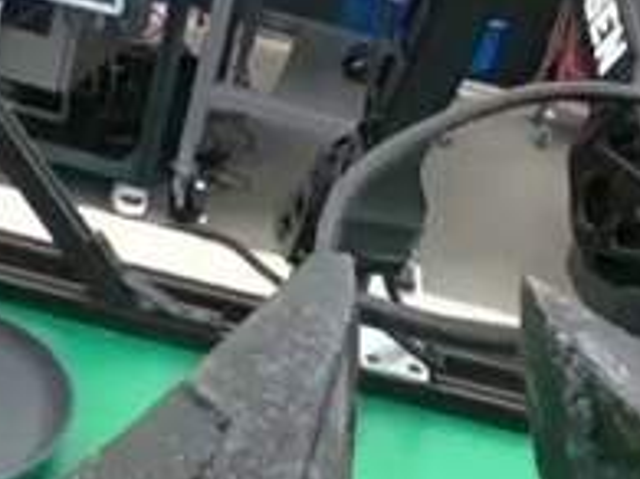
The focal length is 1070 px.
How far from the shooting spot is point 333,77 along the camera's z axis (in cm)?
323.6

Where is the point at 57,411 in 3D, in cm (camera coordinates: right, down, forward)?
(-14.3, 9.2, 59.3)

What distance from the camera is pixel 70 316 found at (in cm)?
71.7

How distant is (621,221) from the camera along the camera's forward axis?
0.351m

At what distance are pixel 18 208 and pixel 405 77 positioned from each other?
1.179ft

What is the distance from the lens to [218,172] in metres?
3.127

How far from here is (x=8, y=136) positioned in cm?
67.7

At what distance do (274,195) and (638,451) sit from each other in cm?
305.6

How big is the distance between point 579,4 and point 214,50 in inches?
98.84

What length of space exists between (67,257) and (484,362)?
0.996 feet

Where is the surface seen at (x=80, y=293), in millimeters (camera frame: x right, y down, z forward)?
(-161, 35, 723)

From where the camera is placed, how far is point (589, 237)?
36.8 centimetres

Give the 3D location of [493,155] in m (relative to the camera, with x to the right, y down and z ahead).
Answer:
(0.617, -0.303, 3.766)

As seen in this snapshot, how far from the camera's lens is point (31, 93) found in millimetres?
2888

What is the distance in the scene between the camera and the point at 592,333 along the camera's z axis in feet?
0.292

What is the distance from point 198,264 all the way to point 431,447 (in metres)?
0.238

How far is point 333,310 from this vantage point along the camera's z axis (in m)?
0.093

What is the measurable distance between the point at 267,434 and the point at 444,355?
706 mm
